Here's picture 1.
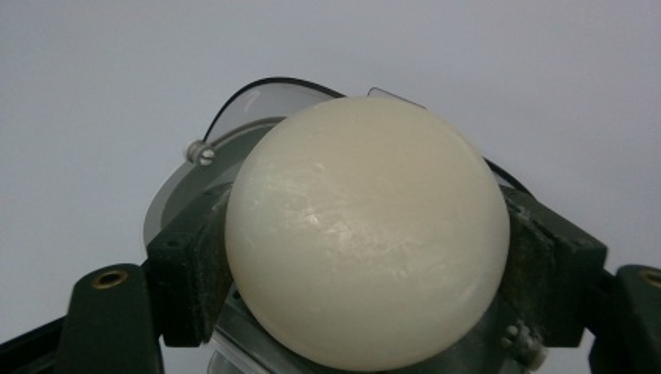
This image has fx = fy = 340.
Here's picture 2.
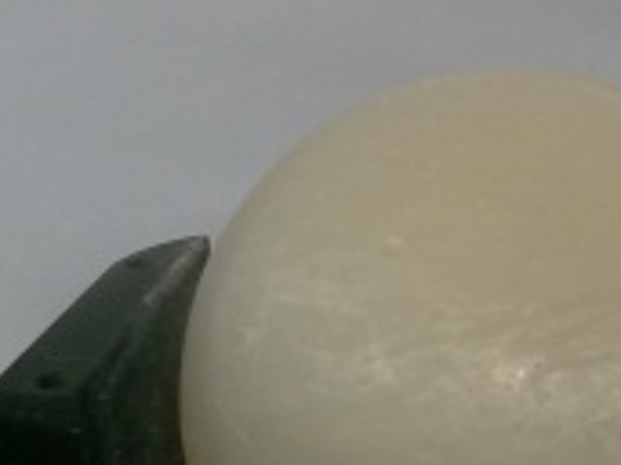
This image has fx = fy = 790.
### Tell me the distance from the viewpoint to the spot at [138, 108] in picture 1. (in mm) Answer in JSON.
{"answer_mm": 212}

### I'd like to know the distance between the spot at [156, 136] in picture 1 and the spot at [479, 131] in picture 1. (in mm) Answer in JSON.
{"answer_mm": 180}

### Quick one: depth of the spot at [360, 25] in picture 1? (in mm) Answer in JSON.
{"answer_mm": 217}

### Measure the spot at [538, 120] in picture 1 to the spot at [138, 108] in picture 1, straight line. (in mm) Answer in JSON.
{"answer_mm": 230}

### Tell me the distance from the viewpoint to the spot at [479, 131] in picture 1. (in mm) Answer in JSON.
{"answer_mm": 170}

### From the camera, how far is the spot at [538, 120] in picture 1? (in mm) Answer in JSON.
{"answer_mm": 168}

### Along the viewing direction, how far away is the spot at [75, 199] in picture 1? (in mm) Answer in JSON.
{"answer_mm": 186}

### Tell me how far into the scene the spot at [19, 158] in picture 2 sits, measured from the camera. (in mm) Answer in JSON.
{"answer_mm": 135}

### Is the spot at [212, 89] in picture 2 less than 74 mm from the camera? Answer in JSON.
{"answer": false}

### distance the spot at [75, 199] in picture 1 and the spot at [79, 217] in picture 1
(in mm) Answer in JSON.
{"answer_mm": 13}

